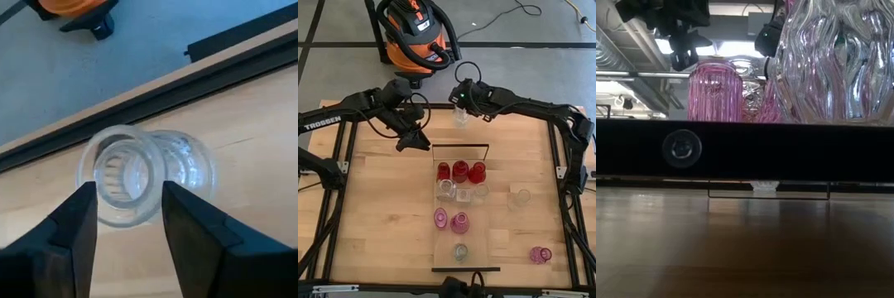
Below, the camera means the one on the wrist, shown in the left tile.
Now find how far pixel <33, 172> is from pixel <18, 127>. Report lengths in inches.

Straight line: 50.8 in.

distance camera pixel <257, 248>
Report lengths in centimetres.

About 6.2 cm.

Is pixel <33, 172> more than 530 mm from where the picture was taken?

No

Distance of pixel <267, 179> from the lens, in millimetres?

Close to 239 mm.

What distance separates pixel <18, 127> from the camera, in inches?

It's about 57.3 in away.

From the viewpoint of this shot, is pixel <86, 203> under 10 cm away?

Yes

